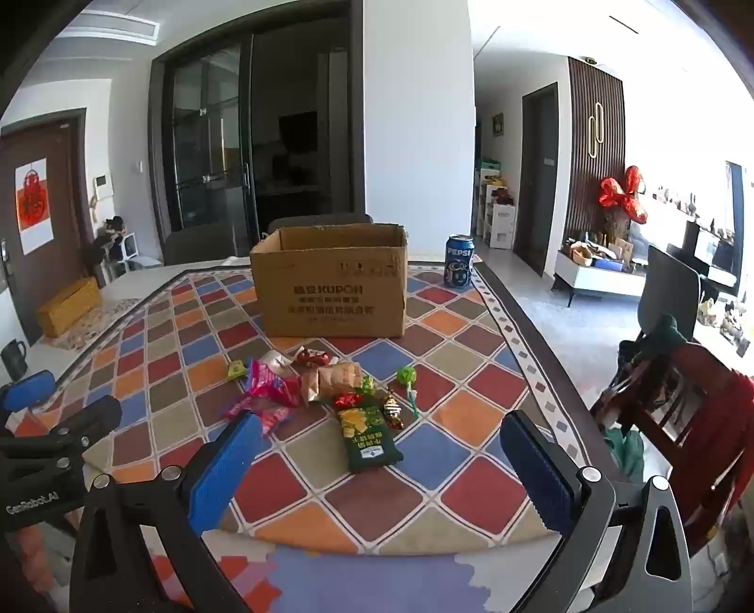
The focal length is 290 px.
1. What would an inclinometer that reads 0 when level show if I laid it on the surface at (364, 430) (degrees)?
about 4°
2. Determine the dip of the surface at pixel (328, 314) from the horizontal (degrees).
about 85°
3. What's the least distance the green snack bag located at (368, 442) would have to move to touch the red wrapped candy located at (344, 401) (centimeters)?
about 1.3 cm
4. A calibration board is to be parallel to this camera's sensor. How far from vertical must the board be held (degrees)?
about 27°
